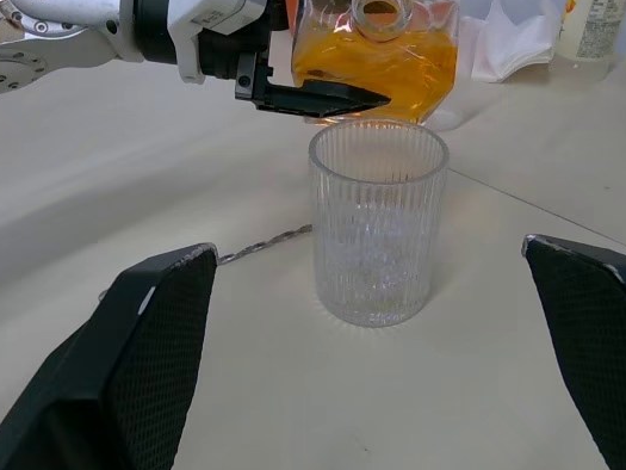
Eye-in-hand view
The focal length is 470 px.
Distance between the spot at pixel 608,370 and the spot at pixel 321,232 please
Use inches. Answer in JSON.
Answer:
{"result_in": 6.8}
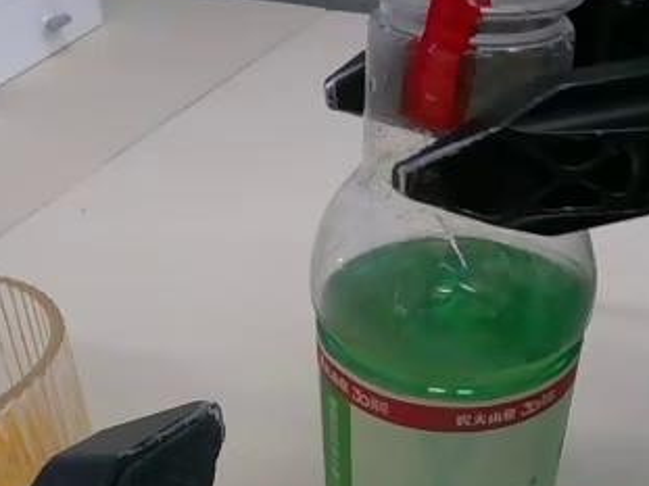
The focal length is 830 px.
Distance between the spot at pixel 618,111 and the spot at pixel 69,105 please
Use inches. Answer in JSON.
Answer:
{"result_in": 19.8}
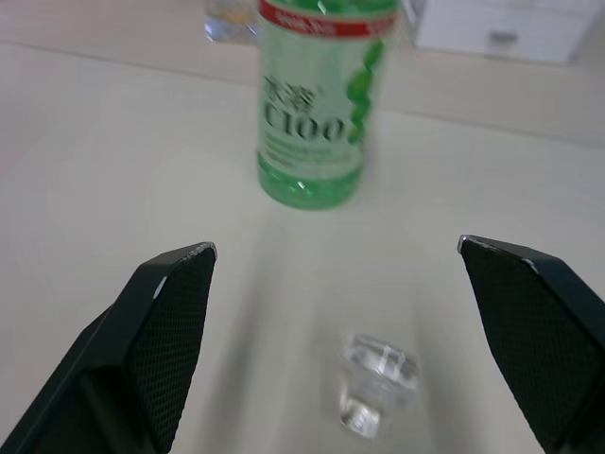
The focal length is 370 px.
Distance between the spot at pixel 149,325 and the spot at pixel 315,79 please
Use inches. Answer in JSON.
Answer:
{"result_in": 5.1}
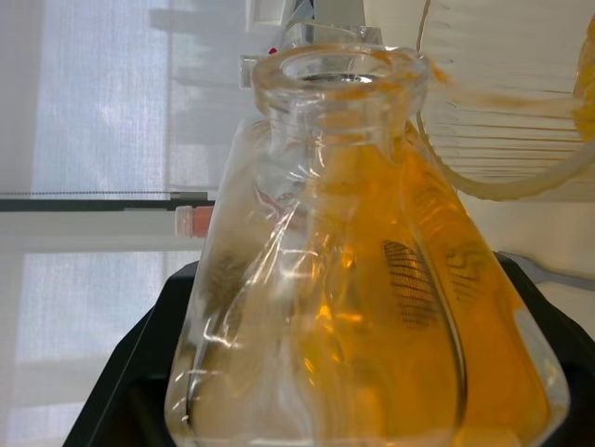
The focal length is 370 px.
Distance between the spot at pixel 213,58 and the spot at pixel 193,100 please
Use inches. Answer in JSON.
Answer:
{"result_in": 4.3}
